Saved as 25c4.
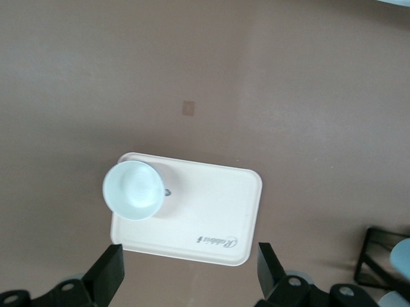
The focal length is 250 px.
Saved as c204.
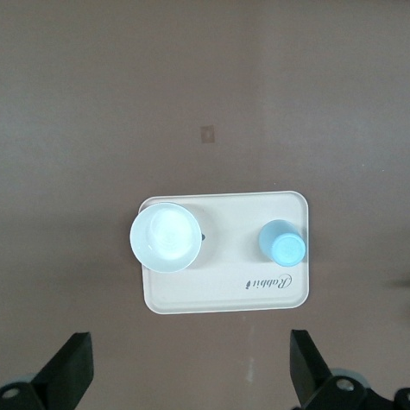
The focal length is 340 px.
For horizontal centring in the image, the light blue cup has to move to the left.
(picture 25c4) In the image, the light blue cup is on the left.
